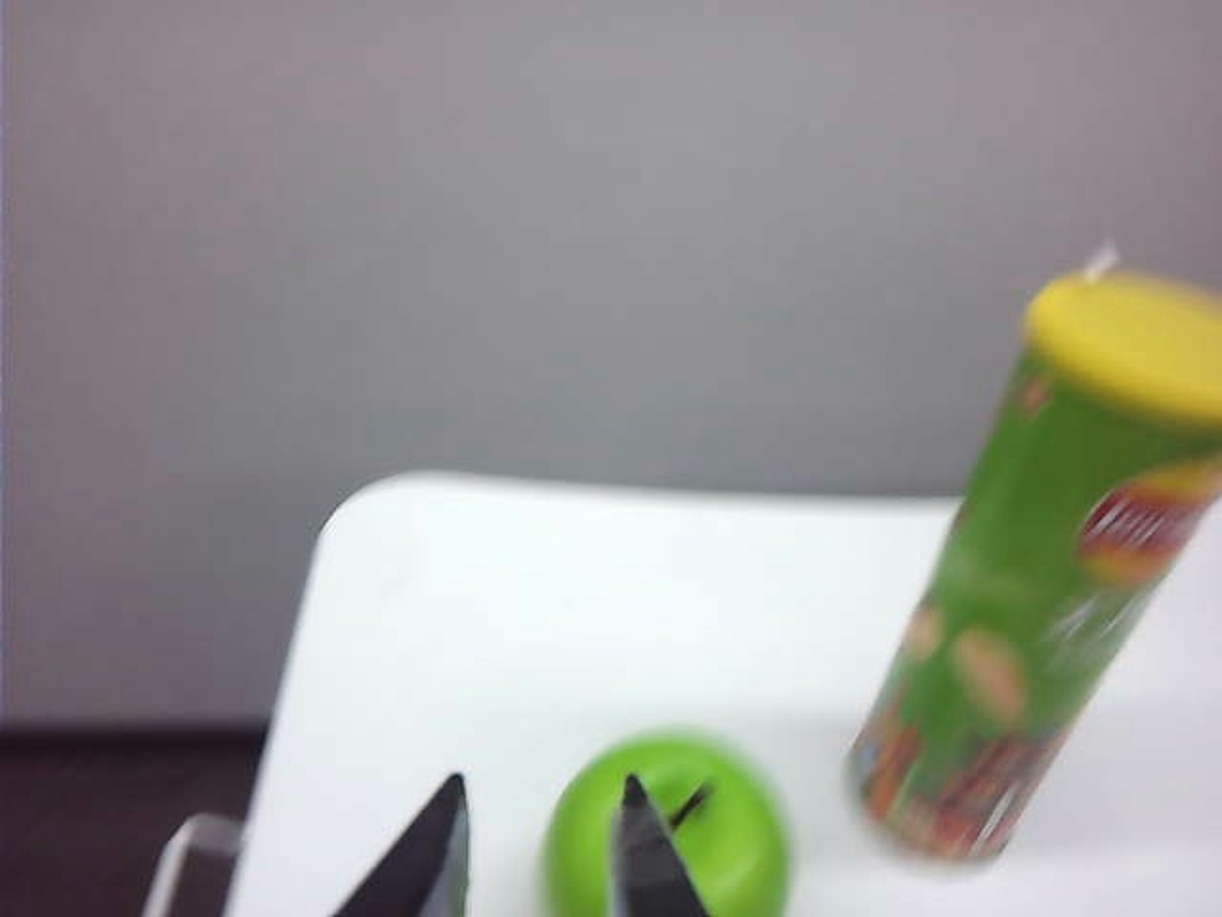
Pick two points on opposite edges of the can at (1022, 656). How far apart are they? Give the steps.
Real size ≈ 21.7 cm
Edge pixels: (942, 859), (1171, 286)
Size in the image = sqrt((1171 - 942)^2 + (859 - 286)^2) = 617 px
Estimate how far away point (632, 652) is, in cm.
40.0
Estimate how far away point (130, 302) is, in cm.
74.3
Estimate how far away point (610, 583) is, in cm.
43.7
